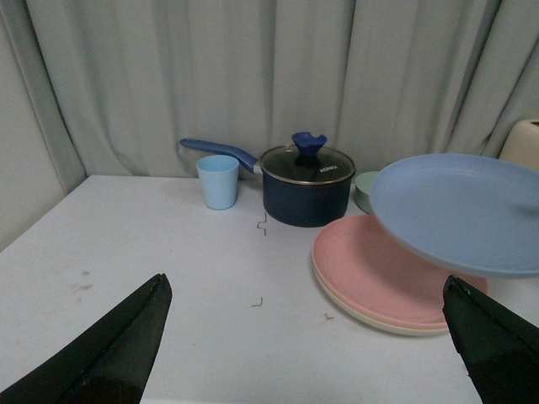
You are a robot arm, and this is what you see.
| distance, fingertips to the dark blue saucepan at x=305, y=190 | 17.3in |
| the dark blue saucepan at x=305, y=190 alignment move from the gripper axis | right 1.9in, down 6.9in |
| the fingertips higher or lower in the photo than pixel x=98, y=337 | higher |
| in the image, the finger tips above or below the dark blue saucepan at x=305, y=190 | below |
